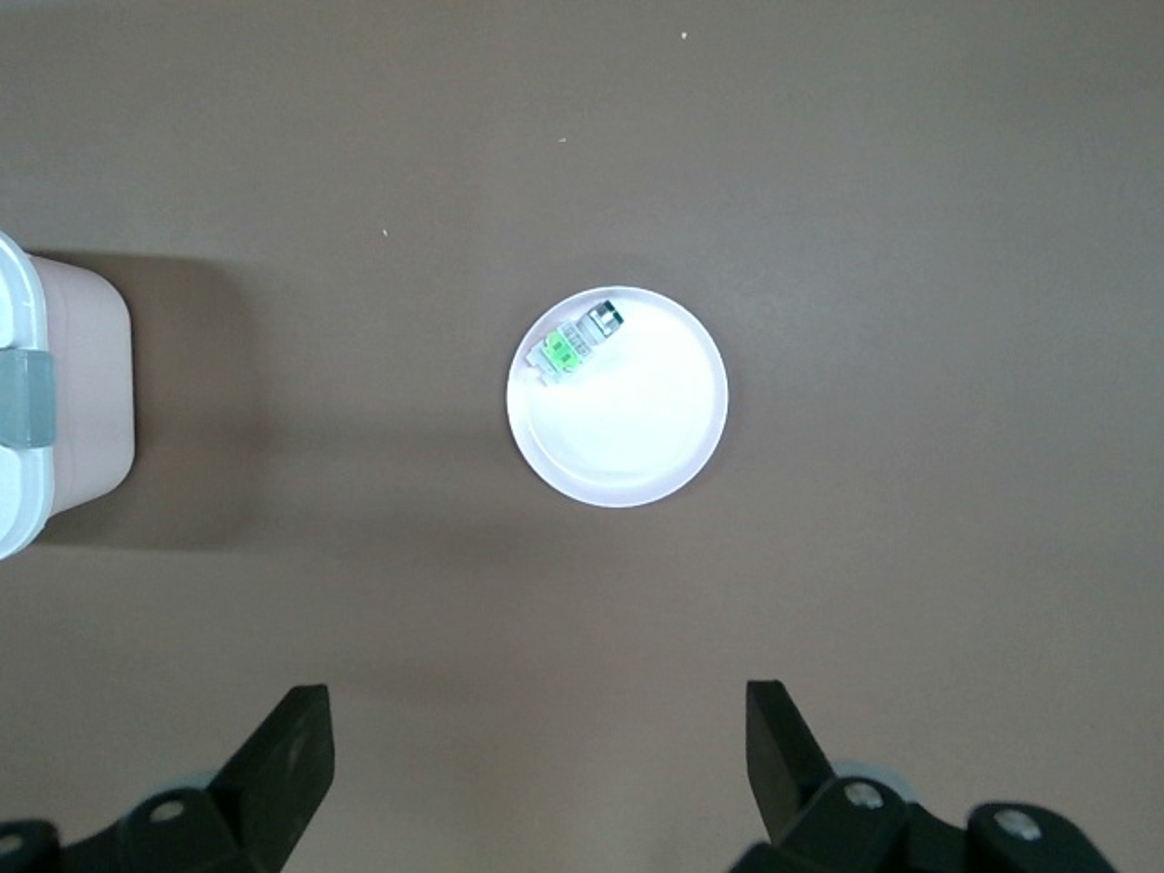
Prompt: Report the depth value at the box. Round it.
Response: About 49 centimetres.

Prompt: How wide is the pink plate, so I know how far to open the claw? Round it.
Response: Looks like 19 centimetres.

